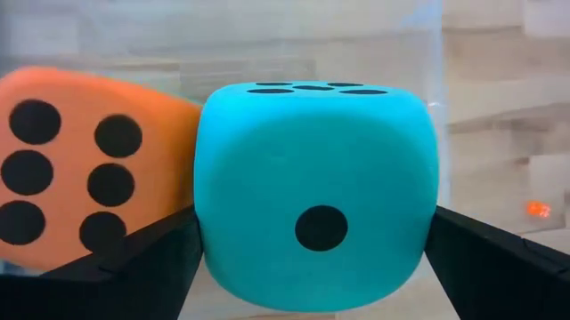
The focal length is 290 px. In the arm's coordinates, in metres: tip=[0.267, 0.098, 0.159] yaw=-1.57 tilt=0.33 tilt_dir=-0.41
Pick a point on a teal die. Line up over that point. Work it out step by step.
Teal die: pixel (315, 164)
Where the gripper would land: (314, 212)
Error right in the picture ≈ -0.005 m
Error up in the picture ≈ 0.020 m
Picture right, in the arm's axes = (cos(yaw), sin(yaw)) = (cos(-1.57), sin(-1.57)) = (0.001, -1.000)
Picture up, in the arm's axes = (-sin(yaw), cos(yaw)) = (1.000, 0.001)
Move = error right · picture right + error up · picture up = -0.005 · (0.001, -1.000) + 0.020 · (1.000, 0.001) = (0.020, 0.005) m
Goal = tip + move = (0.267, 0.098) + (0.020, 0.005) = (0.287, 0.103) m
Distance to move = √(0.020² + 0.005²) = 0.021 m
Already lined up (within 0.02 m)? 0.021 ≥ 0.02, so no
